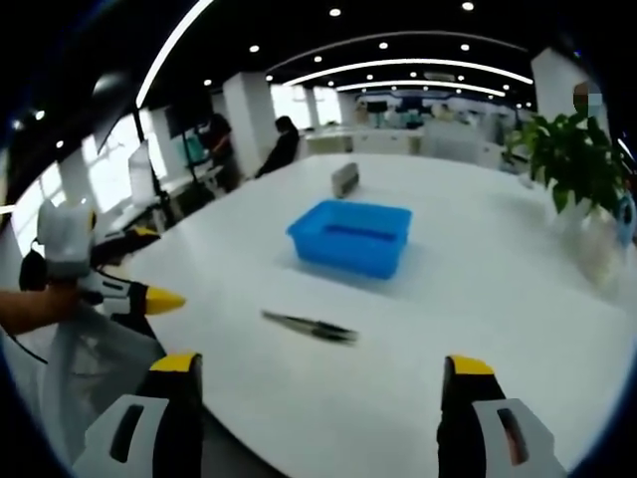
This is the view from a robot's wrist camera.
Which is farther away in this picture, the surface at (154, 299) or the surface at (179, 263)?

The surface at (179, 263).

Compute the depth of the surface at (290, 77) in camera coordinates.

About 140.2 inches.

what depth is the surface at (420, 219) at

About 15.4 inches.

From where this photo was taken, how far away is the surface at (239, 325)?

About 9.8 inches.

